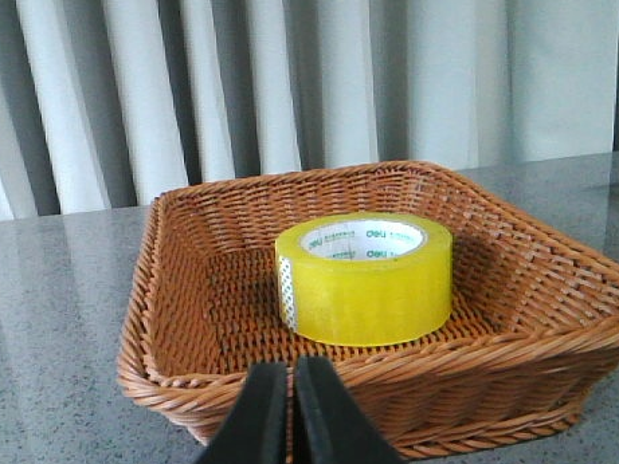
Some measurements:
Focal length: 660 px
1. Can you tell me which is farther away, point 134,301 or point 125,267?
point 125,267
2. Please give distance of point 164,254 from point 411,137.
429 millimeters
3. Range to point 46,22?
668 millimeters
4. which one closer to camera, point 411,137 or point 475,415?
point 475,415
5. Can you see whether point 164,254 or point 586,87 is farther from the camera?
point 586,87
